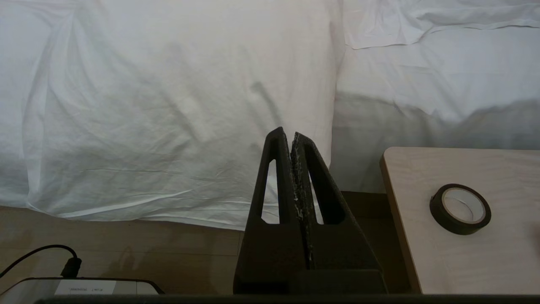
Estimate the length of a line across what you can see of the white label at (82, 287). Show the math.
Actual span ≈ 10.0 cm
Opposite edges: (57, 287), (114, 287)
Apparent span = 114 - 57 = 57 px
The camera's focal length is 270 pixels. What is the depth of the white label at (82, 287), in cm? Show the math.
Depth = focal length · actual span / apparent span = 270 · 10.0 / 57 = 47.4 cm
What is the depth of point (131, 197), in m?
0.380
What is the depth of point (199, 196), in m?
0.379
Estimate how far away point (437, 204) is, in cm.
30.0
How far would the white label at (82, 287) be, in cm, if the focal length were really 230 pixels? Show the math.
Depth = focal length · actual span / apparent span = 230 · 10.0 / 57 = 40.4 cm
